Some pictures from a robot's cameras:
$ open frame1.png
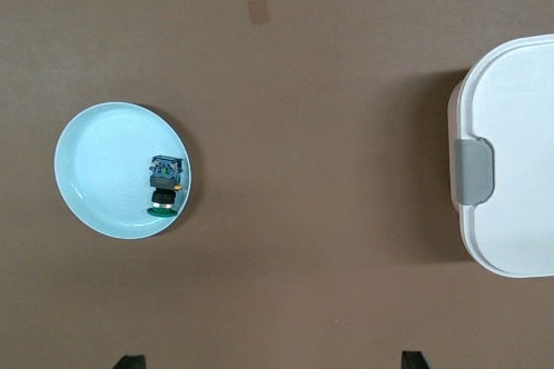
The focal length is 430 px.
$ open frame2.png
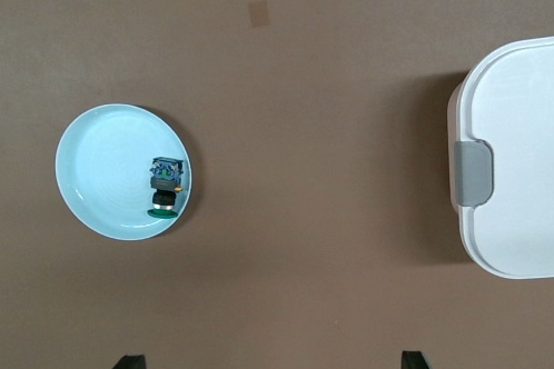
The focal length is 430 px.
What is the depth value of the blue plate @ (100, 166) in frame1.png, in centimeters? The distance between the lens and the blue plate @ (100, 166) in frame1.png is 58.9 cm.
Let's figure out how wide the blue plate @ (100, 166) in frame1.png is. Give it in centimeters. The blue plate @ (100, 166) in frame1.png is roughly 18.7 cm across.
